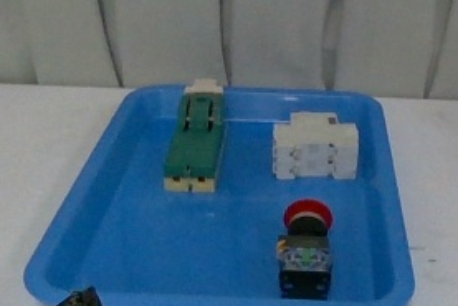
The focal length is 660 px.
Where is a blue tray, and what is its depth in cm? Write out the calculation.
Position in the image: (162, 255)
Edges: (68, 195), (400, 211)
Apparent size = √((400 - 68)² + (211 - 195)²) = 332 px
Physical size ≈ 26.1 cm
Distance from the camera = focal length × physical size / apparent size = 660 × 26.1 / 332 = 51.9 cm
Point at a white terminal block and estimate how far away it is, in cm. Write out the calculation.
Position in the image: (318, 144)
Edges: (273, 146), (357, 146)
Apparent size = 357 - 273 = 84 px
Physical size ≈ 7.5 cm
Distance from the camera = focal length × physical size / apparent size = 660 × 7.5 / 84 = 58.9 cm
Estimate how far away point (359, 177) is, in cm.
60.4
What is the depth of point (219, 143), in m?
0.602
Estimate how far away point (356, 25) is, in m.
0.687
